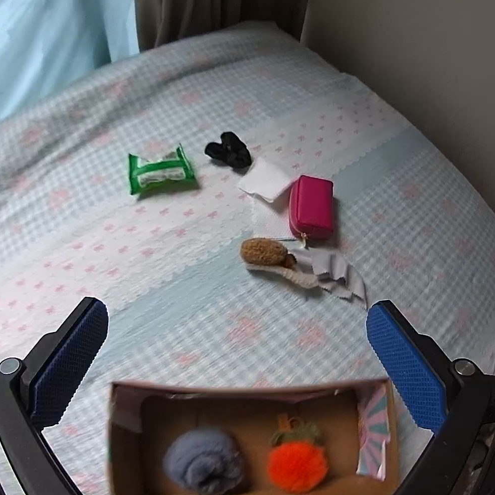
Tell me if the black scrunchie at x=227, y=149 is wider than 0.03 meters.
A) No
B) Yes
B)
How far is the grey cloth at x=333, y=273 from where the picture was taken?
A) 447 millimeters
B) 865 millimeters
A)
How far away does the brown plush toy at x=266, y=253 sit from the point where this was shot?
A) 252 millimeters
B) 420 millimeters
B)
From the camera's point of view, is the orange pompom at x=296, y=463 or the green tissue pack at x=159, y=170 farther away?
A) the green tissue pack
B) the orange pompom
A)
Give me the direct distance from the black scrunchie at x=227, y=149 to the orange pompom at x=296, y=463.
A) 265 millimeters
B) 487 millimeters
B)
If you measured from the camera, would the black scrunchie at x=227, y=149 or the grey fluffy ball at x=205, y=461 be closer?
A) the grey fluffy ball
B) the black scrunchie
A)
